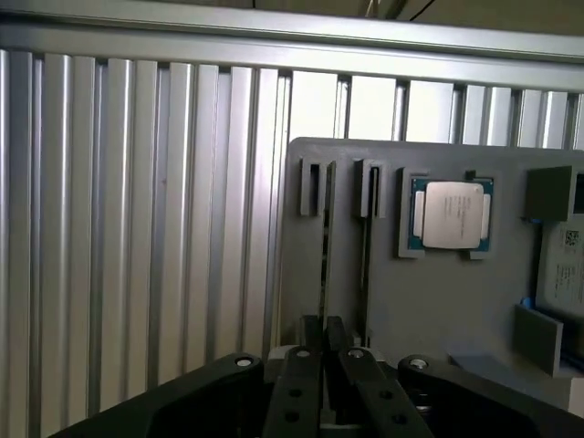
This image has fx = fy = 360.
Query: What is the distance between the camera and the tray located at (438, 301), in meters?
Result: 0.237 meters
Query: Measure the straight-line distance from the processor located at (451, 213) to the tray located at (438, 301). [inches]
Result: 2.4 inches
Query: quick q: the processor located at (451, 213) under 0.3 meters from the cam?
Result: yes
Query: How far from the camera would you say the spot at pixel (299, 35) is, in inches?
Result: 9.1 inches
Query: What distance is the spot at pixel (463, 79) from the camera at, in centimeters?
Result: 23.8 centimeters
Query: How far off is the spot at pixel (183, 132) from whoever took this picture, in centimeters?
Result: 23.5 centimeters
